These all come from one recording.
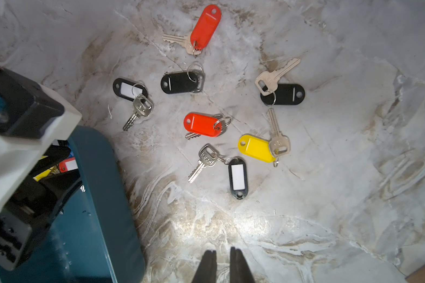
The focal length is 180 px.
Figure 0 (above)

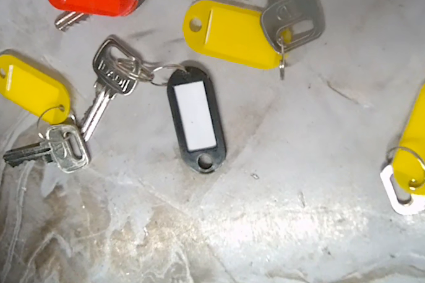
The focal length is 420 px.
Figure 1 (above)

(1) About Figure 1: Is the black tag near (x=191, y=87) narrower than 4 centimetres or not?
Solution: Yes
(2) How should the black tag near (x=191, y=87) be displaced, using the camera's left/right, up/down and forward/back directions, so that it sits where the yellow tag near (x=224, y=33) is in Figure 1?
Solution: Right 1.5 centimetres, up 2.2 centimetres, back 0.9 centimetres
